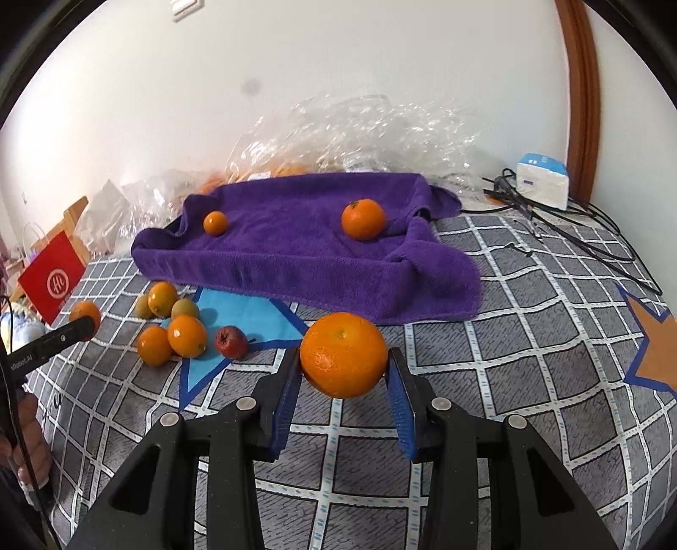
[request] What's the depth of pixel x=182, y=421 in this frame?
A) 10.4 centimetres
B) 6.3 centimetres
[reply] B) 6.3 centimetres
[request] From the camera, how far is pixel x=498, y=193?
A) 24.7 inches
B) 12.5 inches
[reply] B) 12.5 inches
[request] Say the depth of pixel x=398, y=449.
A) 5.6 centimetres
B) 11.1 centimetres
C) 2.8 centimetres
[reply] B) 11.1 centimetres
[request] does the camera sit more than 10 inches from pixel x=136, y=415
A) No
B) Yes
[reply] A) No
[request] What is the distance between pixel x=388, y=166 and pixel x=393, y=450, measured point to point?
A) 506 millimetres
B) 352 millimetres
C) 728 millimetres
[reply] B) 352 millimetres
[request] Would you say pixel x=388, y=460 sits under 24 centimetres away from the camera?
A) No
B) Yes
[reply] B) Yes
